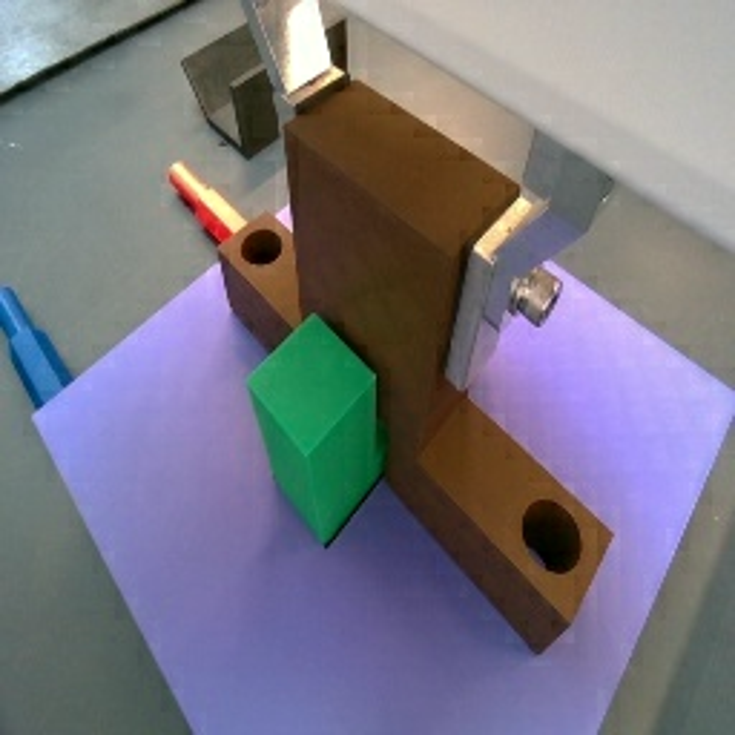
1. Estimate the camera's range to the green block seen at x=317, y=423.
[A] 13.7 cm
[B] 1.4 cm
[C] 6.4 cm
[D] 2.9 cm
[A] 13.7 cm
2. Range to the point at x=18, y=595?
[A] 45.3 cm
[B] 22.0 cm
[B] 22.0 cm
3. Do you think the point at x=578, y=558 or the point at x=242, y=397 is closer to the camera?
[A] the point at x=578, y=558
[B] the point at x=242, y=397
[A] the point at x=578, y=558
